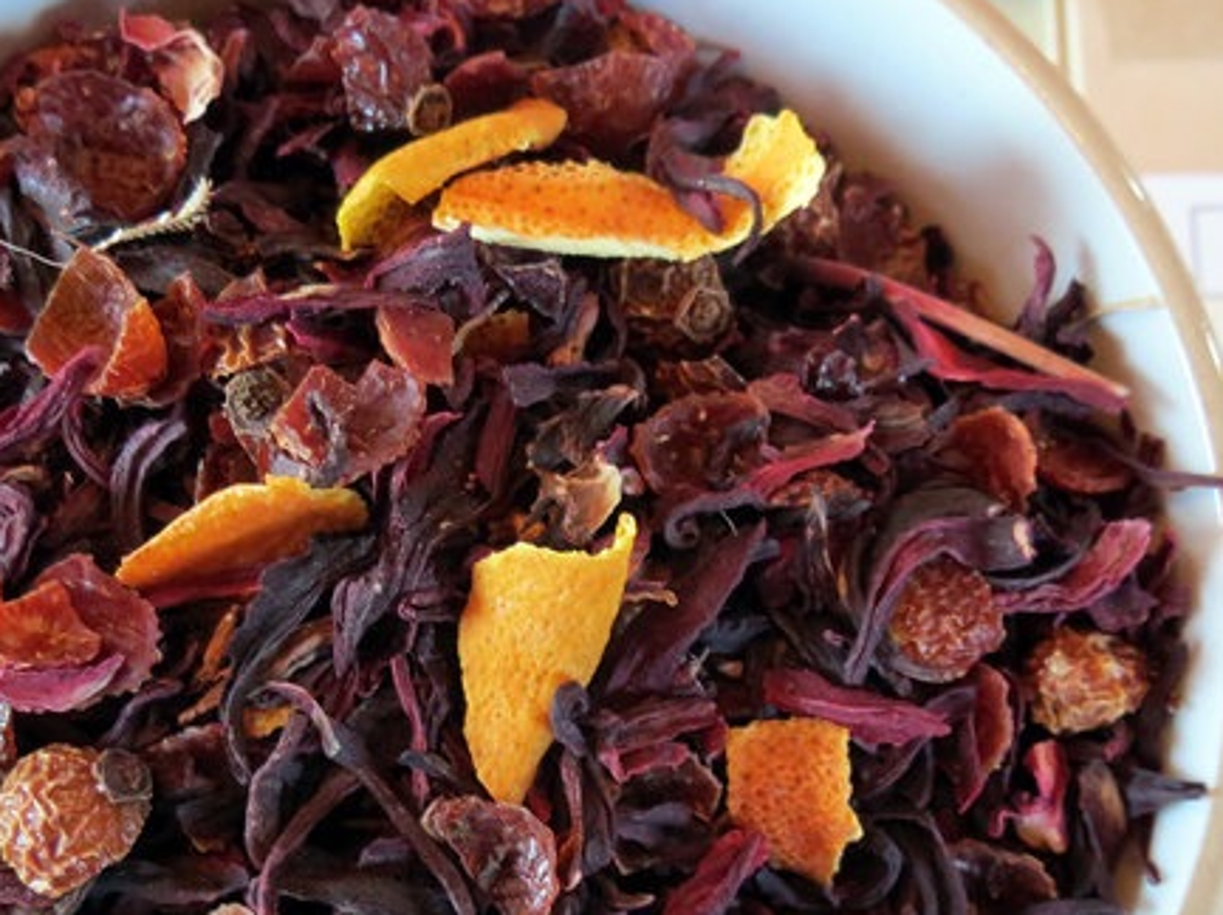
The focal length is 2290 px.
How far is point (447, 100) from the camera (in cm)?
16.9
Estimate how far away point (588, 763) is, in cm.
15.6
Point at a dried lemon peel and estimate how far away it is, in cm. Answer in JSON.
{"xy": [634, 199], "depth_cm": 16.4}
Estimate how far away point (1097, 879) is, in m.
0.17
